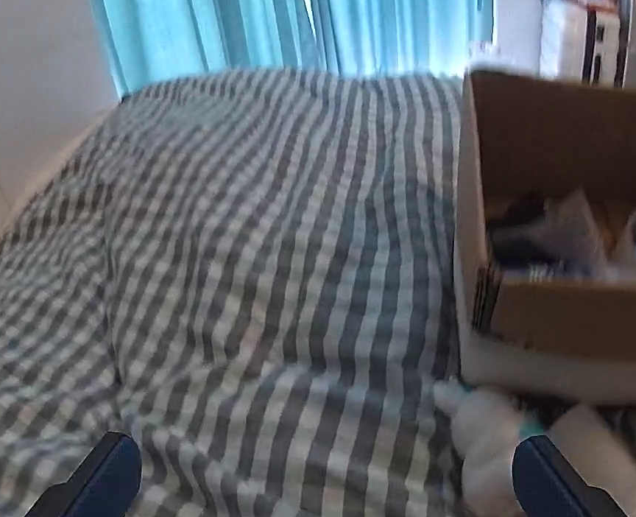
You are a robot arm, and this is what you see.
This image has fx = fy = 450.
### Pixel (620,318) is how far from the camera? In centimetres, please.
The depth is 14.9 cm.

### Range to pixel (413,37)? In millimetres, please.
Looks like 2140 mm.

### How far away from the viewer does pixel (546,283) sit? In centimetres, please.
It's roughly 14.8 cm from the lens.

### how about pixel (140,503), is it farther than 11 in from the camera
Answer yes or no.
No

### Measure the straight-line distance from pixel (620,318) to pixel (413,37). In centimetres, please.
Around 234.6 cm, point to point.

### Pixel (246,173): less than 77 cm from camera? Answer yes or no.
Yes

